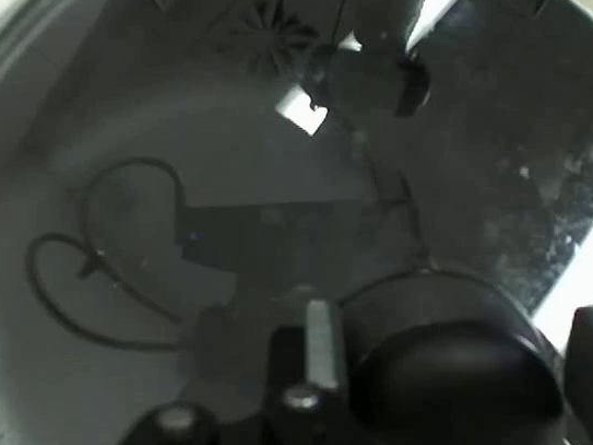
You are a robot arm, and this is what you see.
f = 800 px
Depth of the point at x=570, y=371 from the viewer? It's roughly 0.170 metres from the lens.
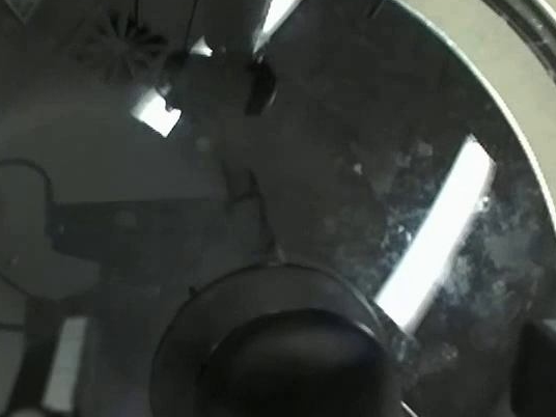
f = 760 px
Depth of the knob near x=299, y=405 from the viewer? It's roughly 0.151 metres from the lens.
